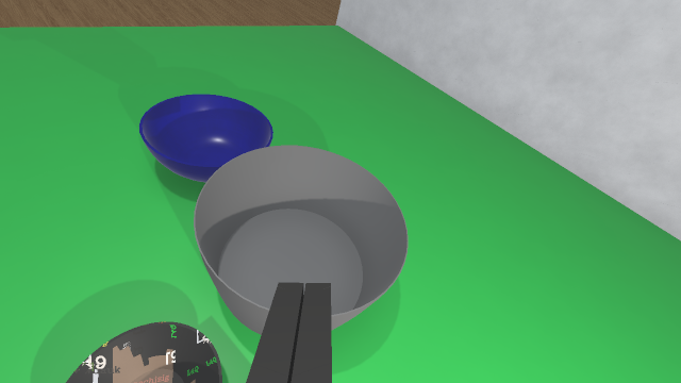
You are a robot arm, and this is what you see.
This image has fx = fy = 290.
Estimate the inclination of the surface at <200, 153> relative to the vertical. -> 89°.
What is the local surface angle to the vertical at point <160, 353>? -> 44°.
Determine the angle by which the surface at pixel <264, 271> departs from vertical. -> 90°.
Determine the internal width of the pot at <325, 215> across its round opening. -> 18.9 centimetres.
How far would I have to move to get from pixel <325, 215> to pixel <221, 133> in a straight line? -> 20.3 centimetres.
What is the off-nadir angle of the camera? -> 47°.
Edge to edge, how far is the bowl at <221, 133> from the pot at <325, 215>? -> 2.5 centimetres.
